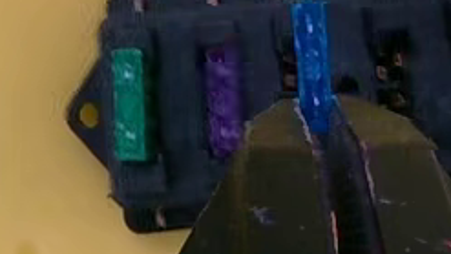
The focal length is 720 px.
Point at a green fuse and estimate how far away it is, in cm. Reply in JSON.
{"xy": [126, 105], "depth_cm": 14.5}
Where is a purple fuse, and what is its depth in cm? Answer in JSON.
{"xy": [220, 101], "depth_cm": 14.9}
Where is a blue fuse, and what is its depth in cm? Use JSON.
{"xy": [309, 53], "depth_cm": 11.8}
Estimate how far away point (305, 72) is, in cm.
11.4
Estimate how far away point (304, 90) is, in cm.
10.5
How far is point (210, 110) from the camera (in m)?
0.149
